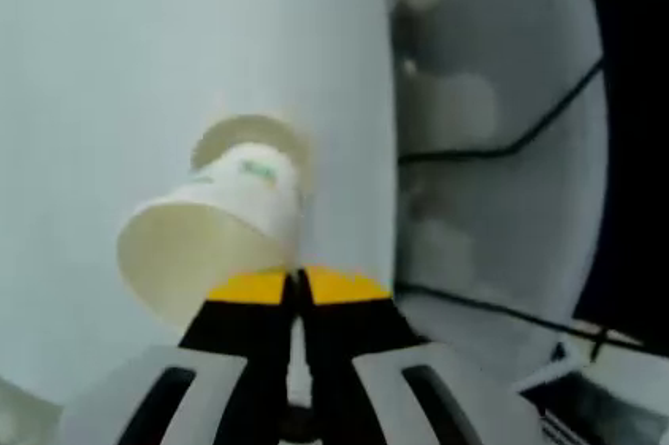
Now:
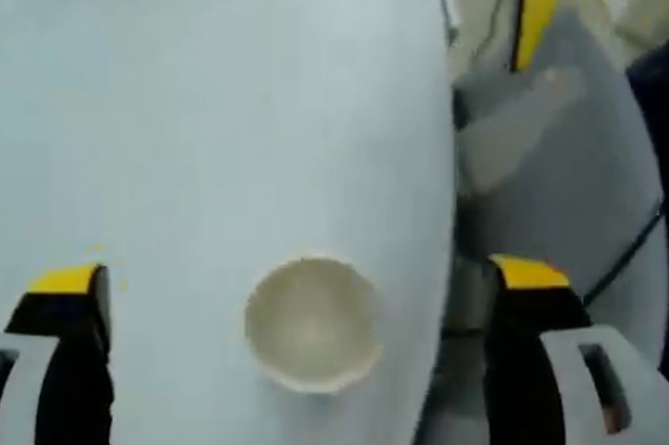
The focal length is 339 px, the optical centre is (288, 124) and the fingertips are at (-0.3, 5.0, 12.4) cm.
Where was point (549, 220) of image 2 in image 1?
[488, 47]
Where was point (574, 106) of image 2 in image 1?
out of view
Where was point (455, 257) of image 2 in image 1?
[401, 80]
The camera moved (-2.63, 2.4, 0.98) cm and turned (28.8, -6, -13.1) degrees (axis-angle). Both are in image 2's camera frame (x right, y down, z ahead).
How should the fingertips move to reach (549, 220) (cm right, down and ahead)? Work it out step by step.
Same point in image 1: (488, 47)
Lens distortion: too large to triangulate
Depth by eye: about 20.5 cm
Right of the camera: about 21.0 cm
Down from the camera: about 7.8 cm
Offset = (right, down, depth) - fingertips = (21.0, 7.8, 20.5) - (-0.3, 5.0, 12.4) = (21.3, 2.8, 8.1) cm
Between the fingers? no
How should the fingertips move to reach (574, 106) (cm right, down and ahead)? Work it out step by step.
Same point in image 1: out of view, so can't triangulate
Depth by eye: about 20.8 cm
Right of the camera: about 24.0 cm
Down from the camera: about -1.4 cm
Offset = (right, down, depth) - fingertips = (24.0, -1.4, 20.8) - (-0.3, 5.0, 12.4) = (24.3, -6.4, 8.4) cm
Between the fingers? no
